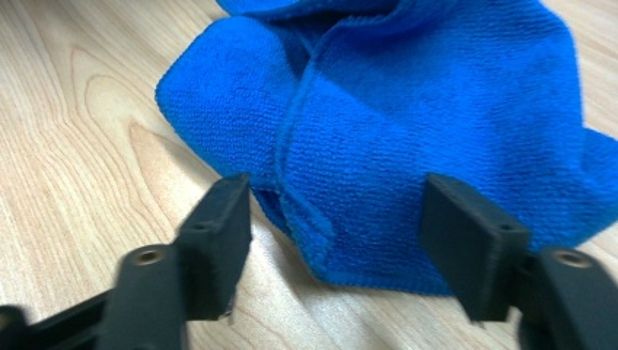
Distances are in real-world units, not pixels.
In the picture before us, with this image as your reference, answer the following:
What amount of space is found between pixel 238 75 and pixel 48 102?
0.10 meters

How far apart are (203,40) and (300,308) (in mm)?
119

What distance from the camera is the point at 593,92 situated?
0.19 meters

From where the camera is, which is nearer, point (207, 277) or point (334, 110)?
point (207, 277)

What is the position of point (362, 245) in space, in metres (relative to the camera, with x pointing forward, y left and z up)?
(0.095, -0.016, -0.021)

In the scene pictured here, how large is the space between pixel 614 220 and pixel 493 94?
0.06m

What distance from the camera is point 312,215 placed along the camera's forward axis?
0.09 metres

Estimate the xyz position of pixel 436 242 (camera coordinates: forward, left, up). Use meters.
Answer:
(0.084, -0.034, -0.018)

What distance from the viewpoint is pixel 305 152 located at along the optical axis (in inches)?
3.76

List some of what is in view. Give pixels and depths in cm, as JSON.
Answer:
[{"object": "cloth", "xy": [350, 146], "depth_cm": 11.0}]

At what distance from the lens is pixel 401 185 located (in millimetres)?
92

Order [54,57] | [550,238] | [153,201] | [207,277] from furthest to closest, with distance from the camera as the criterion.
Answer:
[54,57] > [153,201] > [550,238] > [207,277]

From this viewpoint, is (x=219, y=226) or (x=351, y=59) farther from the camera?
(x=351, y=59)

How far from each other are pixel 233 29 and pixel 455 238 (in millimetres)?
131

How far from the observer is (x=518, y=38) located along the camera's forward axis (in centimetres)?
12.8

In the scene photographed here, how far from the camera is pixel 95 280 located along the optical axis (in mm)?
111

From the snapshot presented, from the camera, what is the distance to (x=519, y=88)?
0.399 feet

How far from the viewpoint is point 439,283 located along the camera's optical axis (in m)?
0.11
